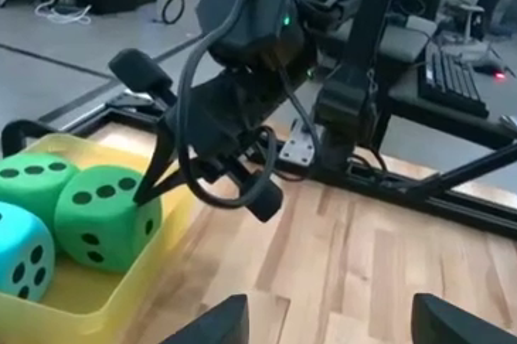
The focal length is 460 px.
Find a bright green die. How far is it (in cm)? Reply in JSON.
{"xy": [108, 228], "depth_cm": 42.7}
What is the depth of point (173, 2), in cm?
500.9
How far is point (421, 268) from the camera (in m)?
0.60
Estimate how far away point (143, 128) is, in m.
0.73
